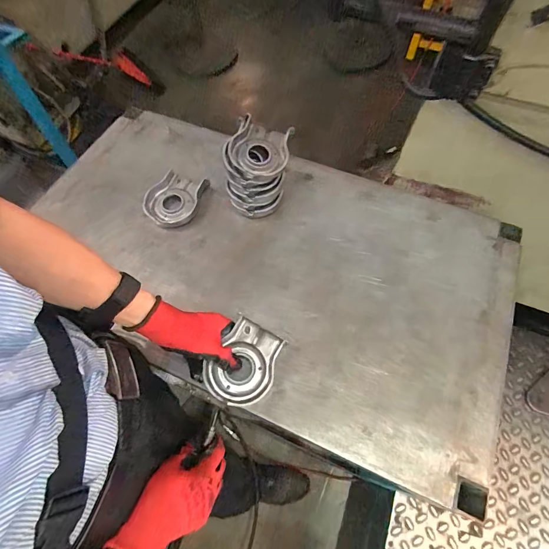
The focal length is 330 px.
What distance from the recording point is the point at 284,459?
113.2cm

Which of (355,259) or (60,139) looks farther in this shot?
(60,139)

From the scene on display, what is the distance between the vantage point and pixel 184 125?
2.551ft

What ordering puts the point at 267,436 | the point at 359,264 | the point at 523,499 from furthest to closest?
the point at 267,436, the point at 523,499, the point at 359,264

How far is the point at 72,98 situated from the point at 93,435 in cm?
207.0

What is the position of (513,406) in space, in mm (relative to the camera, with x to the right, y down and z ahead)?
(637, 350, 882)

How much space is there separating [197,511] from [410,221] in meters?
0.574

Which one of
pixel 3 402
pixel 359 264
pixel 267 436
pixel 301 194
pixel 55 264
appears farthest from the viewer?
pixel 267 436

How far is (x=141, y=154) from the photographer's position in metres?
0.761

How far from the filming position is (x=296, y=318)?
549mm

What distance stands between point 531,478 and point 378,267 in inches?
28.12

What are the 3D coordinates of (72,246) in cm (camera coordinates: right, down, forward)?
(-21.2, -2.9, 34.8)

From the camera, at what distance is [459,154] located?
0.634 meters

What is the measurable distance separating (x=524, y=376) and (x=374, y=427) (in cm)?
70.4

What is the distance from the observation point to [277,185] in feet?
2.042

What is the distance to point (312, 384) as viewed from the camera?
0.500 metres

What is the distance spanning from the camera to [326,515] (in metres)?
1.041

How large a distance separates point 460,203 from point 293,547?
108.3cm

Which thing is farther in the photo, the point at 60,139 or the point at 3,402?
the point at 60,139

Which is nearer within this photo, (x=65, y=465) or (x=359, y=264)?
(x=65, y=465)

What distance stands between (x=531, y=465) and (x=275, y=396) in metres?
0.775

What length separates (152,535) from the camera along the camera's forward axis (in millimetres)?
347

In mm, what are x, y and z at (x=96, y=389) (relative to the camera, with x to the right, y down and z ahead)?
(-182, 117, 338)
